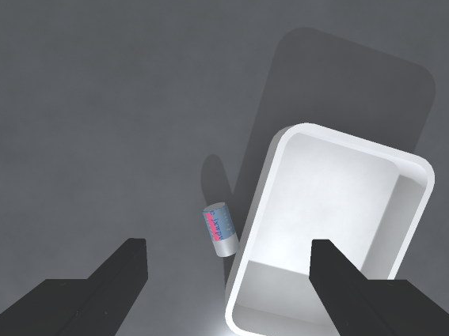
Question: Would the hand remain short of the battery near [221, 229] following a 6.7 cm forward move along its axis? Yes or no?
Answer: yes

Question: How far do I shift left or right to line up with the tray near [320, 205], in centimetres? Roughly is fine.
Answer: right 10 cm

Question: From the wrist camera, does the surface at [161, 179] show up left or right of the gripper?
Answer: left

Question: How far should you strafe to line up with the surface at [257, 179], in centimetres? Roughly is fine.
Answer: right 3 cm

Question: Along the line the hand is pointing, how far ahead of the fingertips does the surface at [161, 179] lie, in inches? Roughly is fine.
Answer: about 5 in

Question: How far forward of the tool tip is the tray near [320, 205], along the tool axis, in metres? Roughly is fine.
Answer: about 0.13 m

